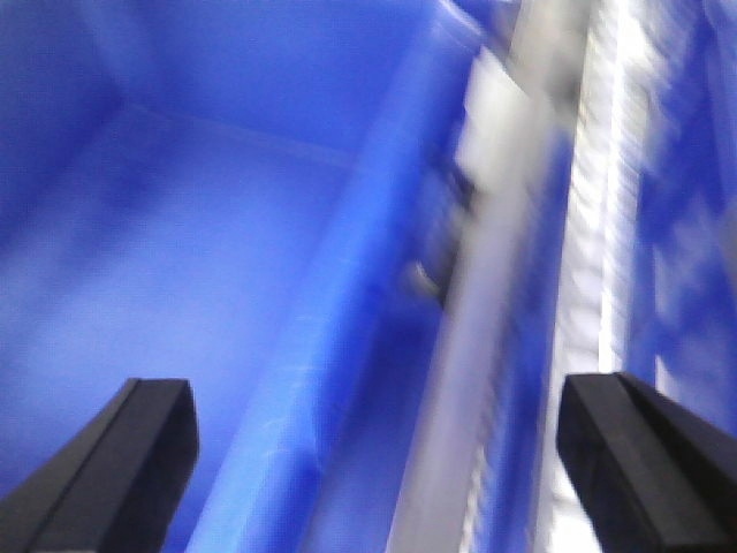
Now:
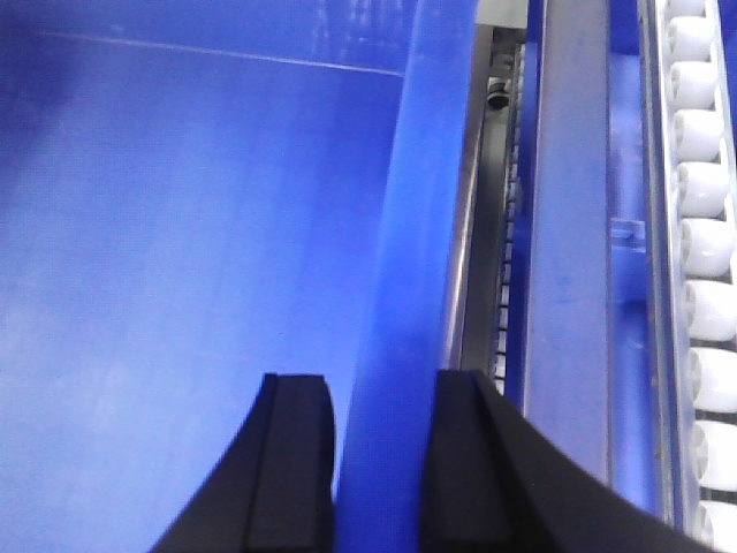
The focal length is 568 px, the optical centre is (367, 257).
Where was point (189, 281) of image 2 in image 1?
[240, 270]
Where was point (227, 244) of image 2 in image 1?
[268, 252]
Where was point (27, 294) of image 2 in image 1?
[136, 265]
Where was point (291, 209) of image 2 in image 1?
[313, 237]
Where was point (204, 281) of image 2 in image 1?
[250, 271]
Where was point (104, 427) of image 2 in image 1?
[169, 345]
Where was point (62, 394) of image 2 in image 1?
[147, 323]
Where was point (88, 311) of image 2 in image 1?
[173, 279]
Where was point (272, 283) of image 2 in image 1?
[293, 278]
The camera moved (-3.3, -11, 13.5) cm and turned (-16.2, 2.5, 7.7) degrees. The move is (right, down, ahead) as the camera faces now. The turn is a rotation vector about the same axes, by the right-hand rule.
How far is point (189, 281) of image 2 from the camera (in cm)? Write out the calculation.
Same point in image 1: (240, 270)
Lens distortion: small
Without the rotation = (240, 270) rotated by (16.2, -2.5, -7.7) degrees = (201, 125)
Shift in y = 125 - 281 = -156 px
Pixels from centre = 125 - 257 = -132 px
Depth = (focal length × move down - pixels from centre × move ahead) / shift = (568 × (-11) - (-132) × 13.5) / (-156) = (-6248 - (-1782)) / (-156) = -4466 / (-156) = 28.6 cm
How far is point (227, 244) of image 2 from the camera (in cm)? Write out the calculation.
Same point in image 1: (268, 252)
Lens distortion: small
Without the rotation = (268, 252) rotated by (16.2, -2.5, -7.7) degrees = (227, 102)
Shift in y = 102 - 244 = -142 px
Pixels from centre = 102 - 257 = -155 px
Depth = (focal length × move down - pixels from centre × move ahead) / shift = (568 × (-11) - (-155) × 13.5) / (-142) = (-6248 - (-2092.5)) / (-142) = -4155.5 / (-142) = 29.3 cm
